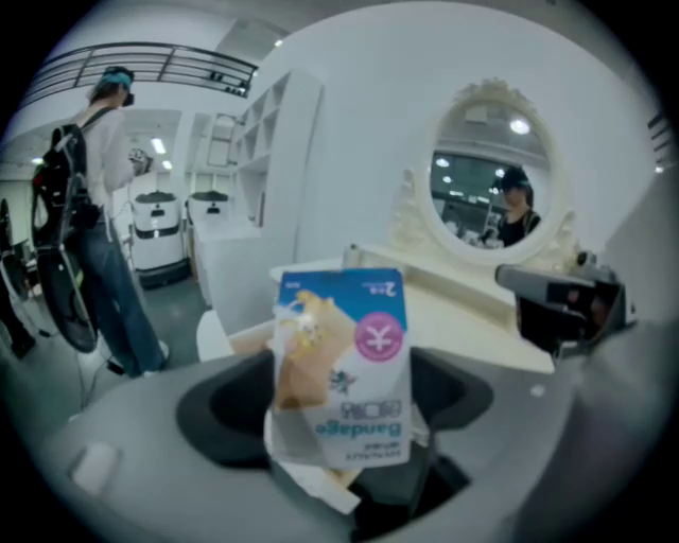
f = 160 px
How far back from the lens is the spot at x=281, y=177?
0.834m
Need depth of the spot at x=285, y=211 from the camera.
0.940m
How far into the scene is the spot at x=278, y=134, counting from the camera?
0.706m
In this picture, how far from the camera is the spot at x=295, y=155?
0.831m
